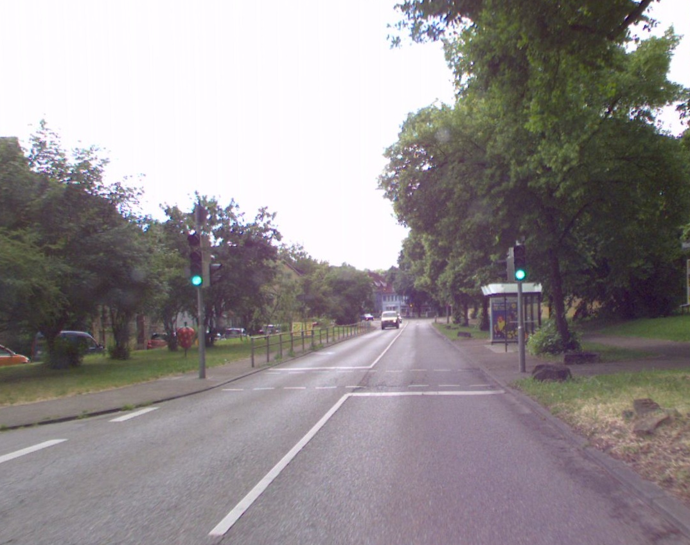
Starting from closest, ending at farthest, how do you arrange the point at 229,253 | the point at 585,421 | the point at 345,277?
the point at 585,421 → the point at 229,253 → the point at 345,277

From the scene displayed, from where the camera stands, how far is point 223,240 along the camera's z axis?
30.3 meters

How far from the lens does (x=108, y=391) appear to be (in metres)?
14.3

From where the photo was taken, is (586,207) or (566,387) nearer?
(566,387)

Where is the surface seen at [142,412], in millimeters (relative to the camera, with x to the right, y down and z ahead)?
(-3566, 2499, 11530)

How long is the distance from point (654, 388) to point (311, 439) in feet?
20.0

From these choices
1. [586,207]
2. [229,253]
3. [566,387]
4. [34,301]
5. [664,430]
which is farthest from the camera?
[229,253]

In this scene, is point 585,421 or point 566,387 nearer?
point 585,421

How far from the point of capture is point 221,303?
31997mm

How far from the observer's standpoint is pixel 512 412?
371 inches

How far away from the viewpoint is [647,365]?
48.8ft

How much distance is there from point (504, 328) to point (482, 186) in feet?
37.8

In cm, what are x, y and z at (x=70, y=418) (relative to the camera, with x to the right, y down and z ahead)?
(-444, 241, 1070)

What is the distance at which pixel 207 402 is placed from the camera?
40.9ft

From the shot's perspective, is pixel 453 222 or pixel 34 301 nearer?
pixel 34 301

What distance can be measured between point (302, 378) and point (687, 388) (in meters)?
9.88

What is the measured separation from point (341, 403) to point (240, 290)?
62.2 ft

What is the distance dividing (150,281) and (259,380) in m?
5.85

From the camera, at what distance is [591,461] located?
6.05 m

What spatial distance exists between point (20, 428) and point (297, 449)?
16.5 feet

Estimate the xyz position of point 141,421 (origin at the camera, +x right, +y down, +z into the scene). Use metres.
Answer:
(-3.23, 2.40, 10.38)

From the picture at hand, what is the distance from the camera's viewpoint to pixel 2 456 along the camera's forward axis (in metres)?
8.05

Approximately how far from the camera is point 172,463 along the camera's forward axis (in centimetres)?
703
